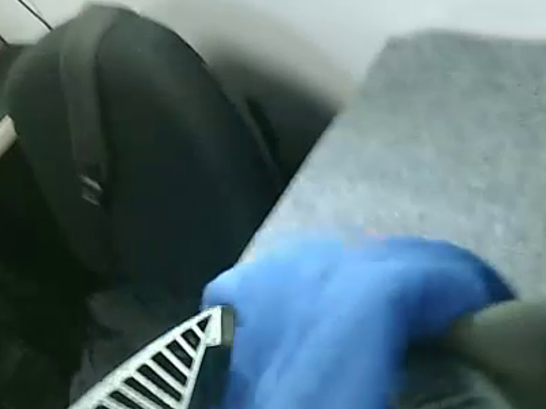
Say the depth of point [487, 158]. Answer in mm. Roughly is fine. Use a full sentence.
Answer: From the viewpoint of this photo, point [487, 158] is 459 millimetres away.
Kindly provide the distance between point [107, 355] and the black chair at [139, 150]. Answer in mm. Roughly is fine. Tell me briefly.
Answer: Straight-line distance, point [107, 355] to the black chair at [139, 150]: 416 millimetres.
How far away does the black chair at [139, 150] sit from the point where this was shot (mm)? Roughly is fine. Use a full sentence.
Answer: From where the picture was taken, the black chair at [139, 150] is about 679 millimetres away.
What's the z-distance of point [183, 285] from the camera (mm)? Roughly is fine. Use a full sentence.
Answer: From where the picture was taken, point [183, 285] is about 867 millimetres away.
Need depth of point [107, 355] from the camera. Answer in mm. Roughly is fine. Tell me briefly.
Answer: In camera coordinates, point [107, 355] has a depth of 953 millimetres.
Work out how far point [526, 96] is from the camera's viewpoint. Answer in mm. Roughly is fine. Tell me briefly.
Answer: The camera depth at point [526, 96] is 479 millimetres.
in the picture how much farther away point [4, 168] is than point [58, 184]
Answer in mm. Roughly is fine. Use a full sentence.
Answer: Point [4, 168] is farther from the camera than point [58, 184] by 159 millimetres.
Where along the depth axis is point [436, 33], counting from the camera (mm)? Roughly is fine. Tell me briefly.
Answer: Measured from the camera, point [436, 33] is 571 millimetres away.
